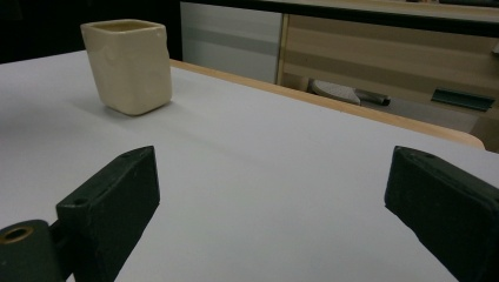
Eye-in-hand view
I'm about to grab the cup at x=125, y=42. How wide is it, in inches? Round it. 4 in.
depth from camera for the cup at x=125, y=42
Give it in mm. 287 mm.
